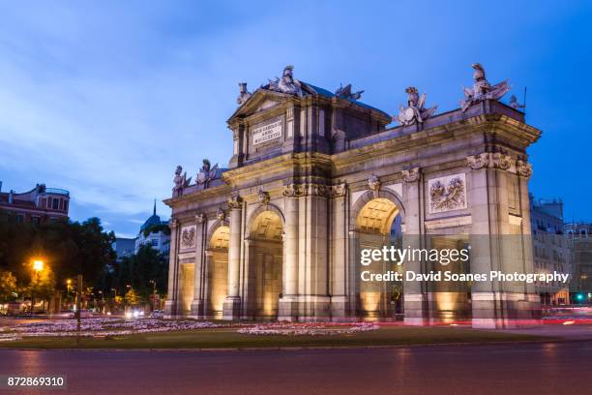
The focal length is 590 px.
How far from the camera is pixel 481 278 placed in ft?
121

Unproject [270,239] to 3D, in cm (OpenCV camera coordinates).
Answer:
(-234, 385, 5416)

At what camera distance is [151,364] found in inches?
657

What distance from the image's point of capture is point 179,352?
20.9 meters

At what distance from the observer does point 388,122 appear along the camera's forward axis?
5484 centimetres

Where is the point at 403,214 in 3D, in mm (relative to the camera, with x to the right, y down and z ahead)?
(7773, 1220, 42688)

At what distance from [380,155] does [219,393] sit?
35212mm

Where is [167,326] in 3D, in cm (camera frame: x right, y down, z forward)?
(-870, 877, 4022)

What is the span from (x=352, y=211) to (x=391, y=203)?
310 cm

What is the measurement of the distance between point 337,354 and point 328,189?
97.0 feet

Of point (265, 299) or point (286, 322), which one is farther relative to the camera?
point (265, 299)

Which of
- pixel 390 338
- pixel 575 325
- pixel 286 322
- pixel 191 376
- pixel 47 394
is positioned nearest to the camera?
pixel 47 394

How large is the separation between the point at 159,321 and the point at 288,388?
40327 mm

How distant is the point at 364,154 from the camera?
1809 inches

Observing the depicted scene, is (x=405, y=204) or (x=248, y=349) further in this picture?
(x=405, y=204)

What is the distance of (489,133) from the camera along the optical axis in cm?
3797

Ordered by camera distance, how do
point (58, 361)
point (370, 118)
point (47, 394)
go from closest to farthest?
point (47, 394) → point (58, 361) → point (370, 118)

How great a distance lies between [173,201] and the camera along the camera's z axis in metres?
68.8

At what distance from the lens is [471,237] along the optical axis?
38.0m

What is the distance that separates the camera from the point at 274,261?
2153 inches

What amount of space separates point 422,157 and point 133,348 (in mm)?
26282

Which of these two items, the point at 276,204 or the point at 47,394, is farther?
the point at 276,204

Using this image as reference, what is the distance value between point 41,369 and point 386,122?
142 ft
